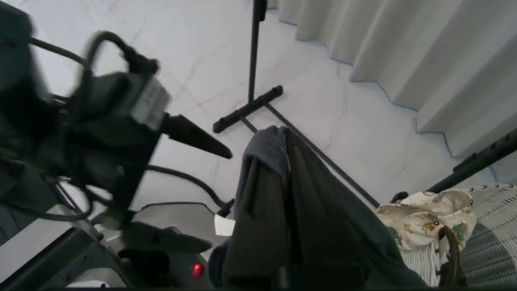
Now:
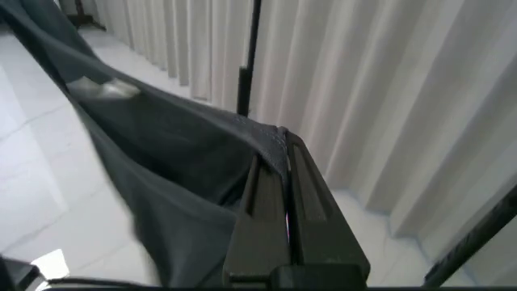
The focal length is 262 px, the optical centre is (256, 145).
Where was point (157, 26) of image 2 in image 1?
out of view
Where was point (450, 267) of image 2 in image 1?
[490, 157]
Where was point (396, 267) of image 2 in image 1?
[416, 160]
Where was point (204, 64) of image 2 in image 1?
out of view
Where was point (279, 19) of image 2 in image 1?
out of view
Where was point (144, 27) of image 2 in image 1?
out of view
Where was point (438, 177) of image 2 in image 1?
[491, 65]
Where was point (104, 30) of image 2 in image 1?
out of view
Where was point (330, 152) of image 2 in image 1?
[363, 38]
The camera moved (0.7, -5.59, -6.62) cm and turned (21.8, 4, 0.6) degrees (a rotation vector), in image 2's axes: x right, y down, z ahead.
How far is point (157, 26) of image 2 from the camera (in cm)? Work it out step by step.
Match in image 1: out of view, so can't triangulate
Depth ≈ 238.6 cm
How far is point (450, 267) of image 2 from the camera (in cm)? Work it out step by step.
Match in image 1: (490, 157)
Lens distortion: small
With the camera's turn undone = (490, 157) rotated by (-21.8, -4, -0.6) degrees = (479, 257)
Parallax in x = 479 - 450 = 29 px
Pixels from centre = 479 - 256 = 223 px
Depth = (focal length · move right - pixels from centre · move ahead) / parallax = (262 · 0.7 - 223 · (-6.62)) / 29 = (183.4 - (-1476.26)) / 29 = 1659.66 / 29 = 57.2 cm
